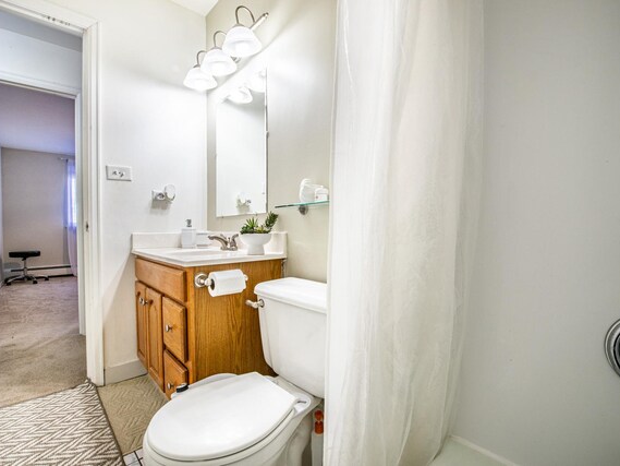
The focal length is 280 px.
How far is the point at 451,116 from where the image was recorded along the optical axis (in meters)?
0.72

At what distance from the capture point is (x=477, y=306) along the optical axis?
831 mm

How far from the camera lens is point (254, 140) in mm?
1686

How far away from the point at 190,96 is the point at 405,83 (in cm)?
191

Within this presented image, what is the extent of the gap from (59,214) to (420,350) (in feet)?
23.5

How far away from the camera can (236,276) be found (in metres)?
1.11

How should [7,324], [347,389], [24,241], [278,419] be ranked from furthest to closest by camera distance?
[24,241], [7,324], [278,419], [347,389]

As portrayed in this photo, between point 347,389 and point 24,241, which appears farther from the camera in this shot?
point 24,241

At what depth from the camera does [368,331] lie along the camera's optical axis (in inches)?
23.5

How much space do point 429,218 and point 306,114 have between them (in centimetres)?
91

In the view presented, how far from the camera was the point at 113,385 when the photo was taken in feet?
5.52

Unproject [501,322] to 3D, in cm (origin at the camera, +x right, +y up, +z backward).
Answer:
(54, -25, -79)

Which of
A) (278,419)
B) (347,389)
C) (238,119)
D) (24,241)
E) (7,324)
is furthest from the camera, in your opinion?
(24,241)

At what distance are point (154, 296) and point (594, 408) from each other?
1.68 meters

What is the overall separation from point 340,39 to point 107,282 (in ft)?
6.14

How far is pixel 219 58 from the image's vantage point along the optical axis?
1.63 metres

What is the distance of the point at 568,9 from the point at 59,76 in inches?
126

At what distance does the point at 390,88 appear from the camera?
62cm

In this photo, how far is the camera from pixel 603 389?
0.65 meters

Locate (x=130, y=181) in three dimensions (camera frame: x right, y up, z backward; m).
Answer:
(-1.18, 0.34, -1.81)

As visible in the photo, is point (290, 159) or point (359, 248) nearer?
point (359, 248)

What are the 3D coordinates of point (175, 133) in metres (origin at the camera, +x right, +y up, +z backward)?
(-0.97, 0.72, -2.00)

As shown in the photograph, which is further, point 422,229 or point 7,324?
point 7,324
